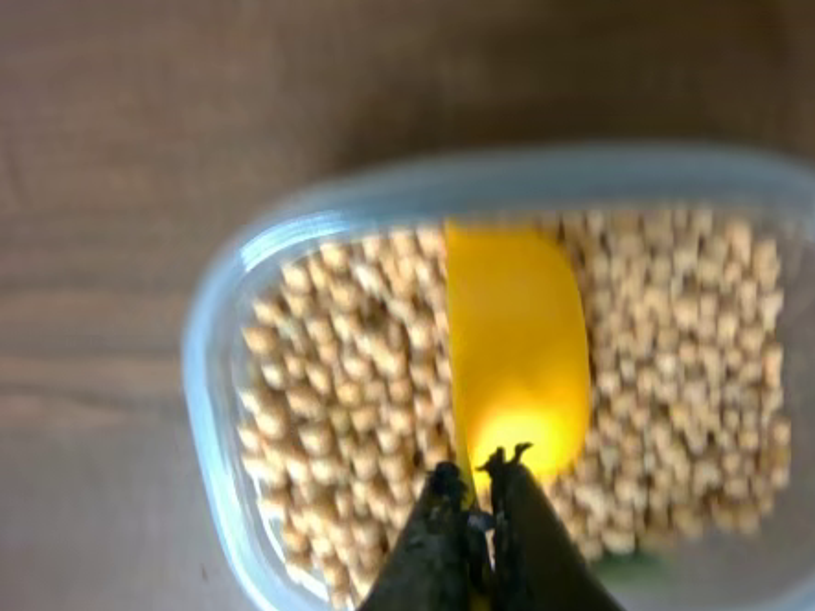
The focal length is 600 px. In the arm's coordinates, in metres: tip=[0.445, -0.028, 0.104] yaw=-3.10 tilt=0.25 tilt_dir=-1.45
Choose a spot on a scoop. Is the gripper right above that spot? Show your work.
Scoop: pixel (514, 302)
Where the gripper would land: (464, 438)
Error right in the image ≈ 0.010 m
Error up in the image ≈ 0.028 m
Image right, in the arm's axes = (cos(yaw), sin(yaw)) = (cos(-3.10), sin(-3.10)) = (-0.999, -0.042)
Image up, in the arm's axes = (-sin(yaw), cos(yaw)) = (0.042, -0.999)
Move = error right · image right + error up · image up = 0.010 · (-0.999, -0.042) + 0.028 · (0.042, -0.999) = (-0.009, -0.028) m
Goal = tip + move = (0.445, -0.028) + (-0.009, -0.028) = (0.436, -0.056) m
Length of the move = √((-0.009)² + (-0.028)²) = 0.029 m
Lined up (within 0.02 m)? 0.029 ≥ 0.02, so no
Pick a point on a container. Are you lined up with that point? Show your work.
Container: pixel (764, 584)
Where the gripper would land: (464, 438)
Error right in the image ≈ 0.074 m
Error up in the image ≈ -0.043 m
Image right, in the arm's axes = (cos(yaw), sin(yaw)) = (cos(-3.10), sin(-3.10)) = (-0.999, -0.042)
Image up, in the arm's axes = (-sin(yaw), cos(yaw)) = (0.042, -0.999)
Move = error right · image right + error up · image up = 0.074 · (-0.999, -0.042) + (-0.043) · (0.042, -0.999) = (-0.076, 0.040) m
Goal = tip + move = (0.445, -0.028) + (-0.076, 0.040) = (0.369, 0.012) m
Length of the move = √((-0.076)² + 0.040²) = 0.086 m
Lined up (within 0.02 m)? 0.086 ≥ 0.02, so no
